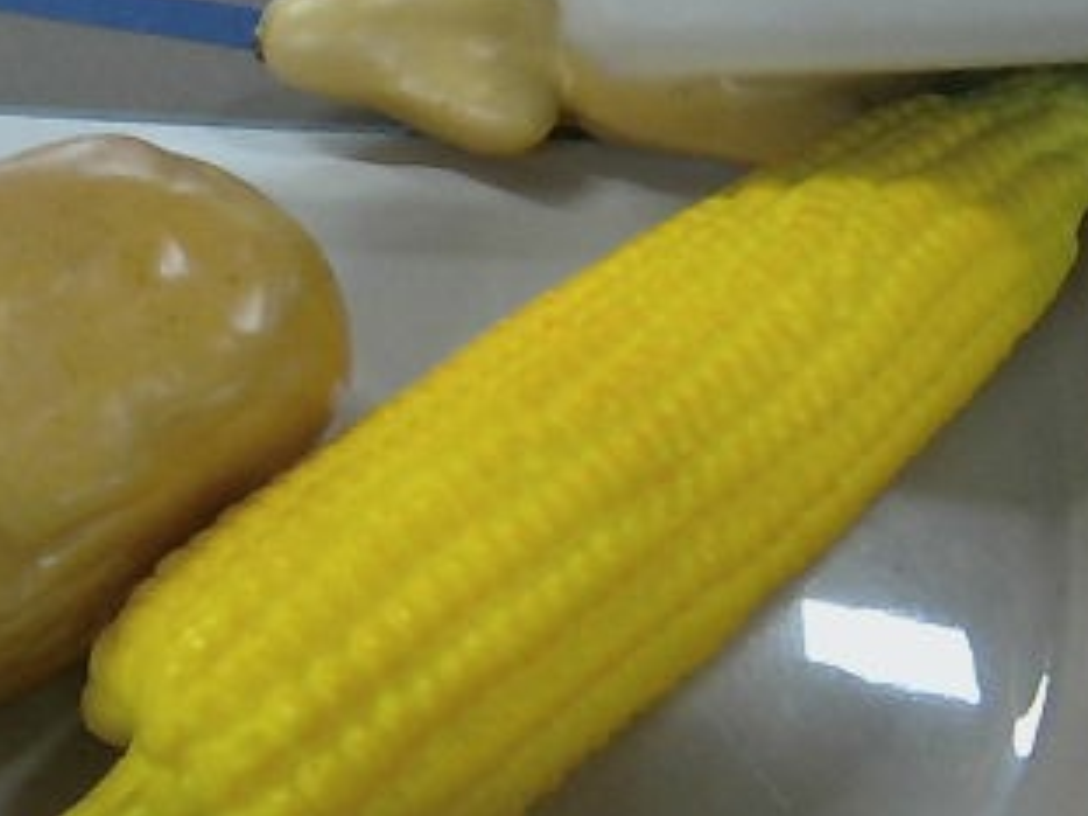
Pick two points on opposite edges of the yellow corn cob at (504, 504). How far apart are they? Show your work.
True size ≈ 4.7 cm
Edges: (410, 389), (661, 696)
Size in the image = √((661 − 410)² + (696 − 389)²) = 397 px
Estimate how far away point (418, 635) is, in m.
0.177
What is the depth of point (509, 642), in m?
0.180
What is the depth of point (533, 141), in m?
0.260
